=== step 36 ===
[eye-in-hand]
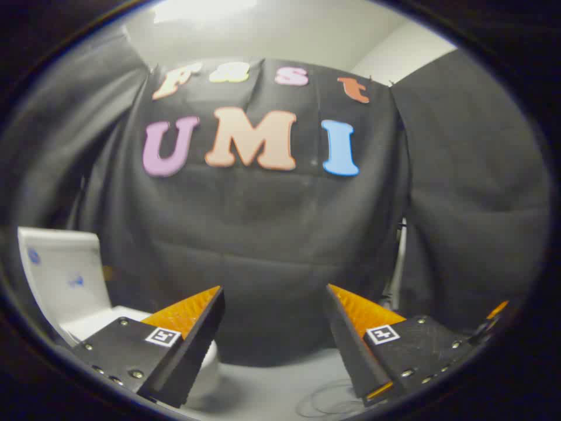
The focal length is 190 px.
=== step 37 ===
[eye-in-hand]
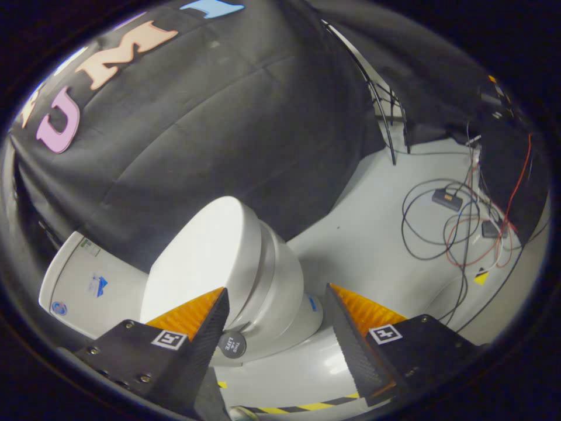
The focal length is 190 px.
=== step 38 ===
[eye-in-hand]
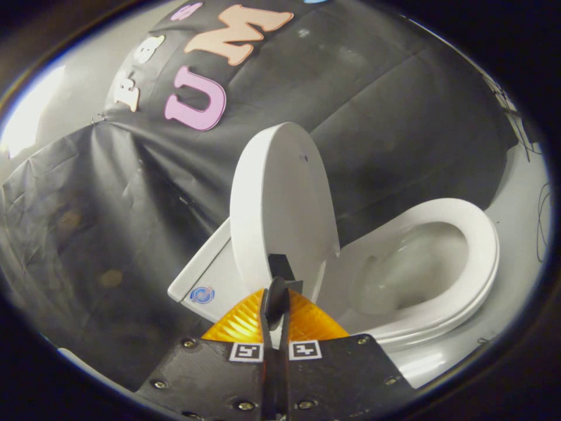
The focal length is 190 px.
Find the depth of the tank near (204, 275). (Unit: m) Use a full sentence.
The camera is separated from the tank near (204, 275) by 0.410 metres.
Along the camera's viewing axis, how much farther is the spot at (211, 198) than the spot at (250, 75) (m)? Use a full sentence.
Depth-wise, the spot at (211, 198) exceeds the spot at (250, 75) by 0.342 metres.
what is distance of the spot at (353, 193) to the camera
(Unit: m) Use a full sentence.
Relative to the camera, the spot at (353, 193) sits at a depth of 0.714 metres.
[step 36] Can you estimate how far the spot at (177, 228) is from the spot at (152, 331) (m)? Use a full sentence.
The vector from the spot at (152, 331) to the spot at (177, 228) has a length of 0.432 metres.
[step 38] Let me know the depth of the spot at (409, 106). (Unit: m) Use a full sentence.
Relative to the camera, the spot at (409, 106) sits at a depth of 0.424 metres.
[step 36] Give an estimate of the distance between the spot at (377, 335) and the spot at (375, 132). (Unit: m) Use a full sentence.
The 3D distance between the spot at (377, 335) and the spot at (375, 132) comes to 0.613 metres.
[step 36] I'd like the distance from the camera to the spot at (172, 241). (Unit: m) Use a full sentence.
The camera is separated from the spot at (172, 241) by 0.438 metres.
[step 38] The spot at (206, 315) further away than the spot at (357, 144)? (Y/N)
N
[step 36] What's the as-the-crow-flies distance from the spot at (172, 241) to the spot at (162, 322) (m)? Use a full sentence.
The segment joining the spot at (172, 241) and the spot at (162, 322) has a length of 0.421 metres.
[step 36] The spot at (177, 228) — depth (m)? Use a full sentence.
Relative to the camera, the spot at (177, 228) sits at a depth of 0.442 metres.
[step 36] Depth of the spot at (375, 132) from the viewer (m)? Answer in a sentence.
The distance between the camera and the spot at (375, 132) comes out to 0.502 metres.
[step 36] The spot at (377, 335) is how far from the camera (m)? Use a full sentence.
The spot at (377, 335) lies at roughly 0.066 metres from the camera.
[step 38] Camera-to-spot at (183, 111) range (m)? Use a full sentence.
The distance between the lens and the spot at (183, 111) is 0.658 metres.
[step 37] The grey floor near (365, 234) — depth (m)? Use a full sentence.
Seen from the camera, the grey floor near (365, 234) lies at a depth of 0.576 metres.
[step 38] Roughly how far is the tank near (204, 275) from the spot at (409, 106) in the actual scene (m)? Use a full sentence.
The segment joining the tank near (204, 275) and the spot at (409, 106) has a length of 0.829 metres.
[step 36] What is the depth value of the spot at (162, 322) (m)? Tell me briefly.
The depth of the spot at (162, 322) is 0.076 metres.
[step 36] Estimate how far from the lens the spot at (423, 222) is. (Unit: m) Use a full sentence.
The range from the camera to the spot at (423, 222) is 0.424 metres.
